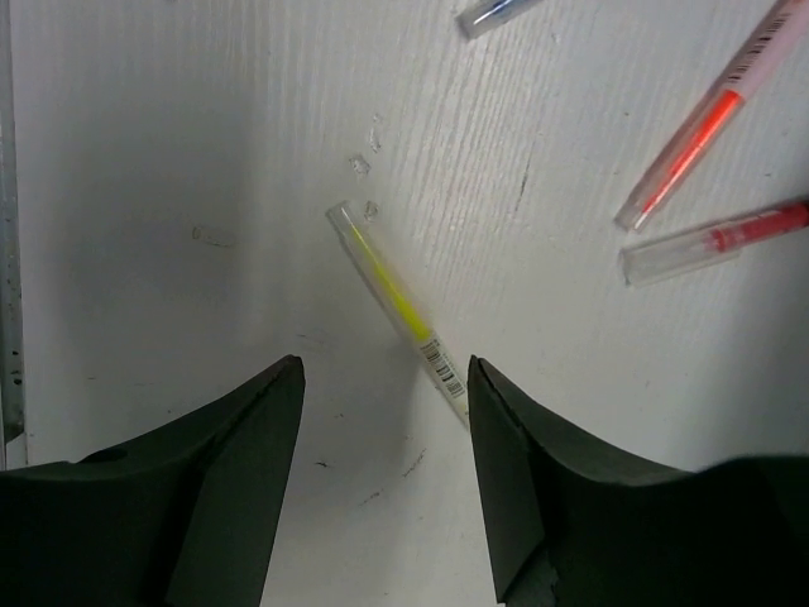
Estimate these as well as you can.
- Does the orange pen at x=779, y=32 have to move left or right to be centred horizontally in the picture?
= left
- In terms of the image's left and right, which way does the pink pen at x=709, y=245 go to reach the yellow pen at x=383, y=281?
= left
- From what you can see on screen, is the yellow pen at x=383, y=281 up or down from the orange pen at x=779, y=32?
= down
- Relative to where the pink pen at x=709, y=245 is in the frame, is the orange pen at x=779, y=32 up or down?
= up
